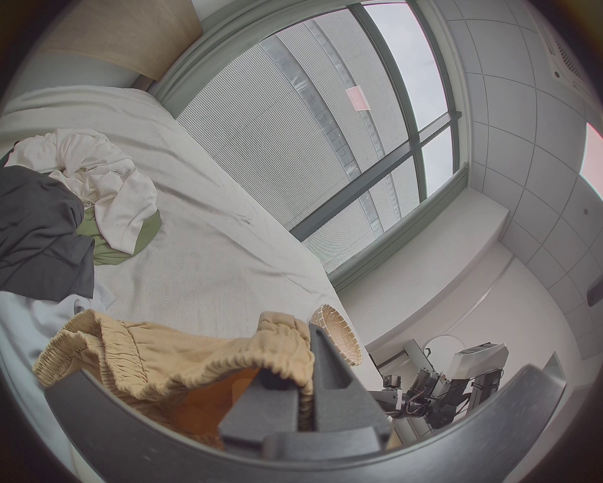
Depth-wise, point column 410, row 373 or point column 221, row 142: which comes first? Use a full sentence.
=> For point column 410, row 373 versus point column 221, row 142, closer to the camera is point column 221, row 142.
How far away does point column 346, row 201 sit from the point where this was shot? Use a full sentence.
=> The scene depth at point column 346, row 201 is 1.43 meters.
Please estimate how far point column 367, row 147 lies from point column 410, row 373. Use a full sentence.
=> A string stretched from point column 367, row 147 to point column 410, row 373 would measure 2.72 meters.
I'm wondering how far point column 173, row 144 is from point column 221, row 142. Use a full sentence.
=> The vector from point column 221, row 142 to point column 173, row 144 has a length of 0.52 meters.
Estimate the true distance between point column 346, row 201 and point column 380, row 161. Use a full sentence.
=> The segment joining point column 346, row 201 and point column 380, row 161 has a length of 0.57 meters.
Depth estimate for point column 302, row 124, please. Use a full sentence.
=> Point column 302, row 124 sits 1.04 meters from the camera.
How far does the camera sit from point column 380, row 161? Use a full sentence.
=> The picture puts point column 380, row 161 at a depth of 1.41 meters.
